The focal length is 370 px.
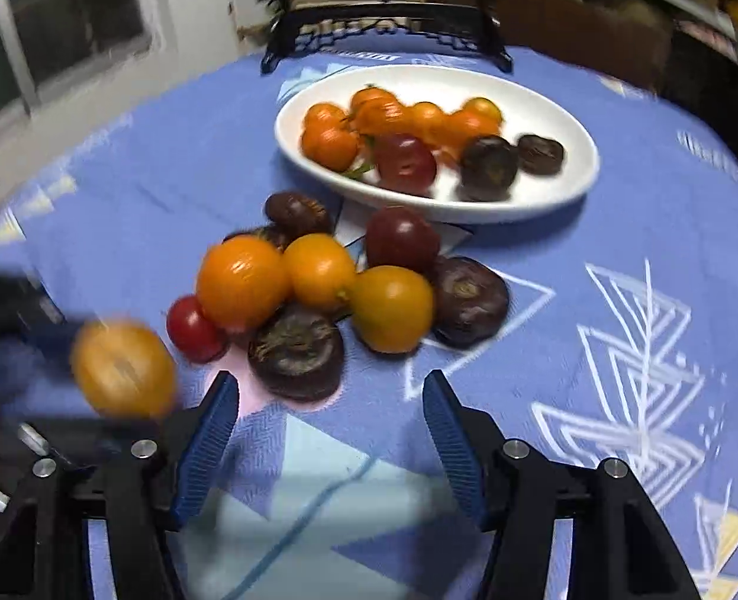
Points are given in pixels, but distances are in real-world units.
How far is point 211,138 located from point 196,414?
321 millimetres

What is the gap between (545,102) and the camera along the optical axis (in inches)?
11.12

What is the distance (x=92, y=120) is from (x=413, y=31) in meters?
1.146

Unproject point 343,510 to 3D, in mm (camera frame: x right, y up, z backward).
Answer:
(-7, -74, -113)

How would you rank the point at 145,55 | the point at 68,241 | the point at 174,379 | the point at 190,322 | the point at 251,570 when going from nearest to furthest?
1. the point at 251,570
2. the point at 174,379
3. the point at 190,322
4. the point at 68,241
5. the point at 145,55

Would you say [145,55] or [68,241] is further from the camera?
[145,55]

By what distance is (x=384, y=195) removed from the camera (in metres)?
0.185

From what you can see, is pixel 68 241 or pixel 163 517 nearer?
pixel 163 517

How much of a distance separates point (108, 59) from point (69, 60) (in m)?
0.164

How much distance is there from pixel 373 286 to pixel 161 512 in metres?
0.114

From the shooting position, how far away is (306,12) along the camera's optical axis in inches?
17.50

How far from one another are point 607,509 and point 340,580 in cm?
9.0

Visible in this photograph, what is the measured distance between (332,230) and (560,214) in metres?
0.161

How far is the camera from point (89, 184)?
27.8 centimetres

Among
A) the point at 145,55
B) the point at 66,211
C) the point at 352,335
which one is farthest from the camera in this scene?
the point at 145,55

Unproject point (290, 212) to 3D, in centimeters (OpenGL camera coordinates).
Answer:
(-4.2, 4.7, -19.0)

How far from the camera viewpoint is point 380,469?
0.426ft

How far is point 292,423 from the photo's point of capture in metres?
0.143

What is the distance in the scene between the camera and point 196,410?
90 mm

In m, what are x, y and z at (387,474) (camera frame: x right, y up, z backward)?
(0.008, -0.067, -0.129)

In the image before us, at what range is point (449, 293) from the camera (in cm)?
16.2

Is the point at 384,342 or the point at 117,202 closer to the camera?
the point at 384,342

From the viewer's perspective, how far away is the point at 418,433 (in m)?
0.140
